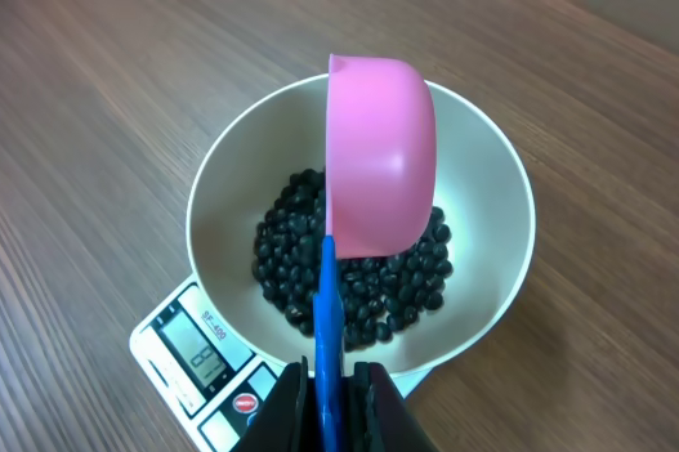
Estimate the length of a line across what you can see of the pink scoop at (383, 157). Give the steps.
Real size ≈ 3.4 cm
Opposite edges: (326, 157), (434, 157)
Apparent size = 434 - 326 = 108 px
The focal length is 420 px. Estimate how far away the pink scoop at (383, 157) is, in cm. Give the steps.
Distance from the camera = focal length · real size / apparent size = 420 · 3.4 / 108 = 13.2 cm
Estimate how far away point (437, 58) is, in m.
0.37
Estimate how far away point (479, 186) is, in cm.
23.4
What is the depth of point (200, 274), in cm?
19.5
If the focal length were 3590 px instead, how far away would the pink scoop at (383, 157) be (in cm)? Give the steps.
Distance from the camera = focal length · real size / apparent size = 3590 · 3.4 / 108 = 113.0 cm
